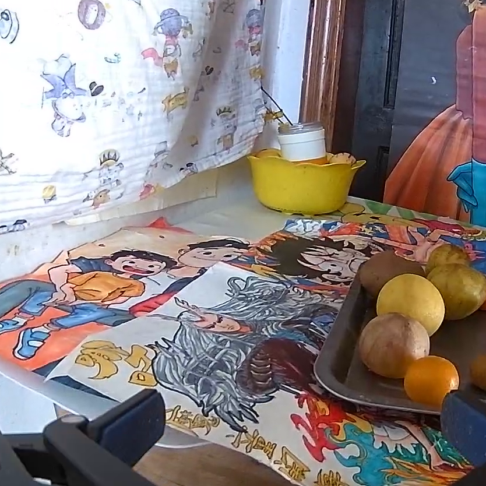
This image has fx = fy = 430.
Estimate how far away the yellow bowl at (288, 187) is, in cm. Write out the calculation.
Actual size ≈ 17.2 cm
Edges: (252, 178), (349, 189)
Size in pixels = √((349 - 252)² + (189 - 178)²) = 98 px
Distance = focal length · actual size / size in pixels = 430 · 17.2 / 98 = 75.5 cm
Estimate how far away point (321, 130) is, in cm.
72.4
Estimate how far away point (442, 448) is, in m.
0.23
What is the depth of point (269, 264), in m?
0.50
